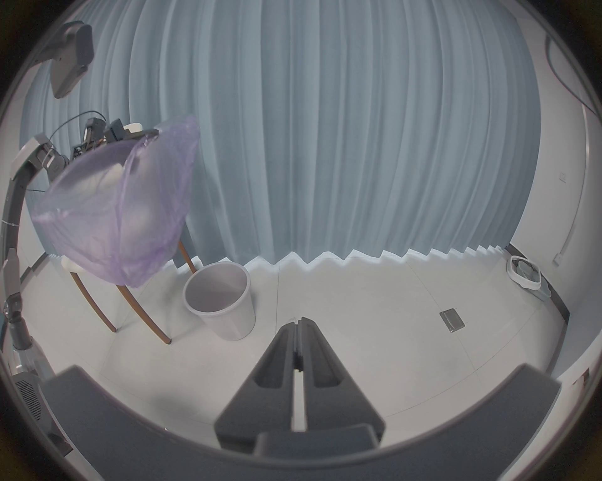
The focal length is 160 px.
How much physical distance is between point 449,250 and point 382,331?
0.82 meters

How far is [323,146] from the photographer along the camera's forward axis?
55.2cm

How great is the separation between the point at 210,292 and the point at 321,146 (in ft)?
2.27

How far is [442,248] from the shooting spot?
34.27 inches

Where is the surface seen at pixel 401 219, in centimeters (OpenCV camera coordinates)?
(52.6, -11.4, 75.7)

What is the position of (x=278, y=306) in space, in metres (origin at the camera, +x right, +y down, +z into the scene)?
(-0.097, 0.284, 0.667)

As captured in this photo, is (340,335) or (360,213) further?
(360,213)

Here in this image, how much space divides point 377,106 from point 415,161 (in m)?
0.30

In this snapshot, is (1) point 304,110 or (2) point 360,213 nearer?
(1) point 304,110

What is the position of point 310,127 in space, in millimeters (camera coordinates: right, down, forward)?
(35, -408, 508)

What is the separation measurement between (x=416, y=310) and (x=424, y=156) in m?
0.69

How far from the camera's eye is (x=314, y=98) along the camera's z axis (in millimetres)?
442

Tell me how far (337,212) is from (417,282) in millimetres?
553

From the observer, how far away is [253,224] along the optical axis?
0.80m

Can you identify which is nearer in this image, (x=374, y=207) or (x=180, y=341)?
(x=180, y=341)

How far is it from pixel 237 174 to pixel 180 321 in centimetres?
69.7

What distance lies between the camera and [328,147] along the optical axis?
1.839 ft

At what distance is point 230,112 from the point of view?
0.48m

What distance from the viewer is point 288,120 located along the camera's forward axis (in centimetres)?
52.7

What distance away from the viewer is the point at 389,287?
2.299ft

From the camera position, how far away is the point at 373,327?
0.55 metres
